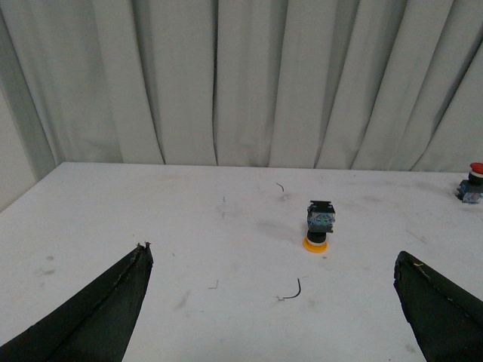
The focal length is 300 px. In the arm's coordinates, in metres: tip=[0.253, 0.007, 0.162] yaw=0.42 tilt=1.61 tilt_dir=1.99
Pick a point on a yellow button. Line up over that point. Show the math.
Yellow button: at (318, 225)
Spot straight below the gripper: below the picture
Error right in the picture: about 0.111 m
Error up in the picture: about 0.285 m
Picture right, in the arm's axes = (cos(yaw), sin(yaw)) = (cos(0.42), sin(0.42)) = (0.913, 0.408)
Picture up, in the arm's axes = (-sin(yaw), cos(yaw)) = (-0.408, 0.913)
Move = error right * picture right + error up * picture up = 0.111 * (0.913, 0.408) + 0.285 * (-0.408, 0.913) = (-0.015, 0.305) m
New position = tip + move = (0.253, 0.007) + (-0.015, 0.305) = (0.238, 0.312) m
Length of the move = sqrt((-0.015)^2 + 0.305^2) = 0.305 m
Lined up before the move (within 0.02 m)? 0.305 >= 0.02, so no
